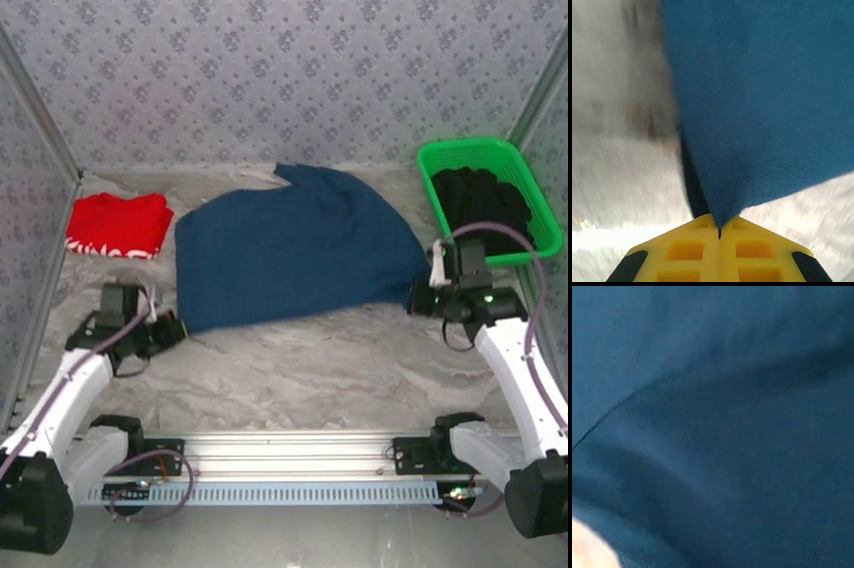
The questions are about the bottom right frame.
Check: the surface at <832, 471> nearer than 46 centimeters to camera? Reply YES or NO.
Answer:
YES
Is it the surface at <589, 350> or the surface at <829, 516> that's farther from the camera?
Answer:
the surface at <589, 350>
From the camera, how far is the surface at <635, 329>?
Answer:
around 25.6 centimeters
Find the real distance, not the image one, between the surface at <589, 350> and the surface at <576, 403>.
Answer:
around 2.7 centimeters
How much distance separates the camera from the surface at <652, 476>?
Answer:
around 20.7 centimeters
In this picture, how far from the camera is the surface at <731, 358>?
Answer:
around 24.0 centimeters
Given 15 centimeters, is the surface at <576, 403> nearer the camera than that? Reply YES or NO.
Answer:
NO
Say how far the surface at <829, 516> is from the surface at <635, 329>.
Answer:
around 13.6 centimeters
